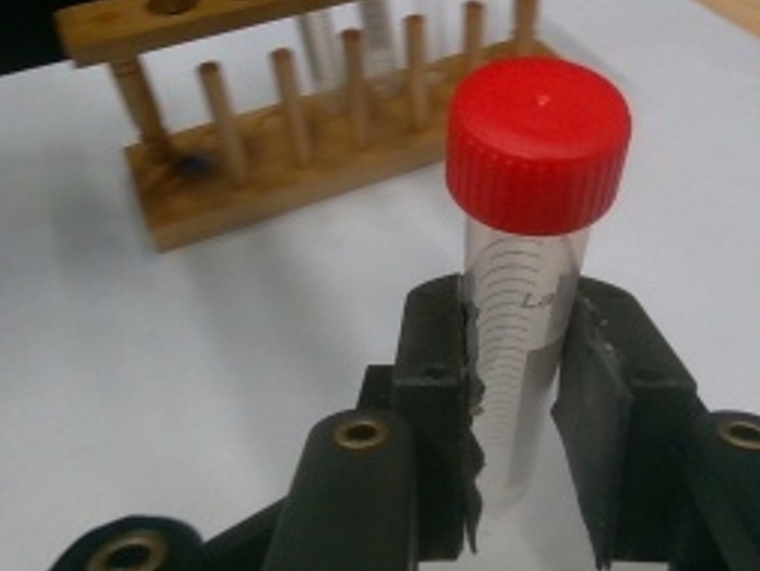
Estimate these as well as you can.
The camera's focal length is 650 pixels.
For the wooden rack at pixel (228,171) to get to the cap at pixel (537,121), it must be dragged across the image to the right.
the depth move for the wooden rack at pixel (228,171) to reach the cap at pixel (537,121), relative to the camera, is closer
